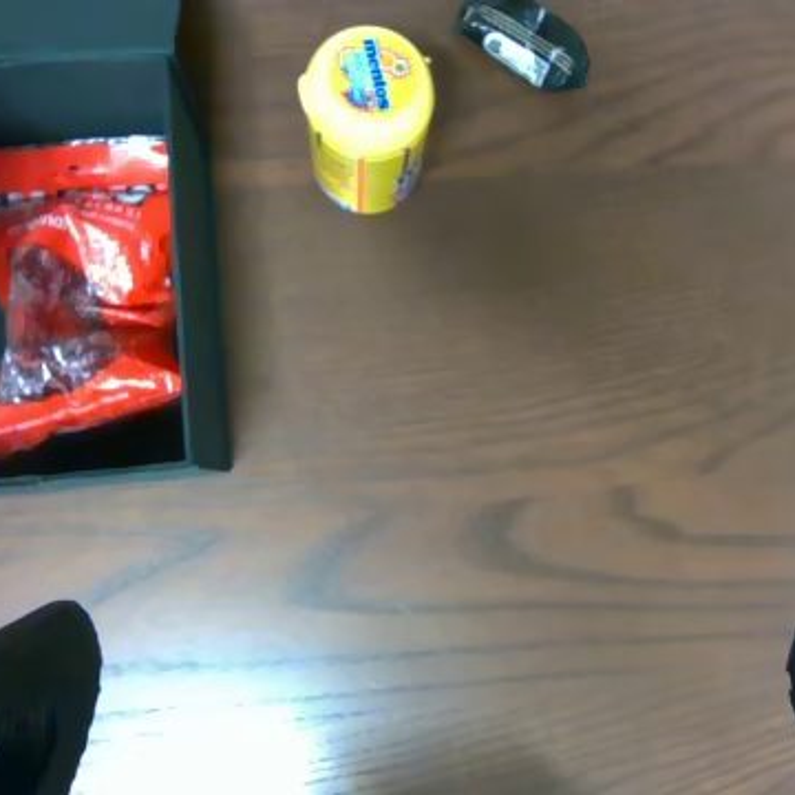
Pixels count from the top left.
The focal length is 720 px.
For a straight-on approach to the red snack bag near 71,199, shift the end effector 0.173 m left and 0.016 m up.
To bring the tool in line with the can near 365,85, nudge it left.
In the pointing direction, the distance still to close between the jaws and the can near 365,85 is 0.258 m.
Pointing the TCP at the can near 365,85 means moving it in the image up.
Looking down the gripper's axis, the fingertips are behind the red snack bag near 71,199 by 0.266 m.
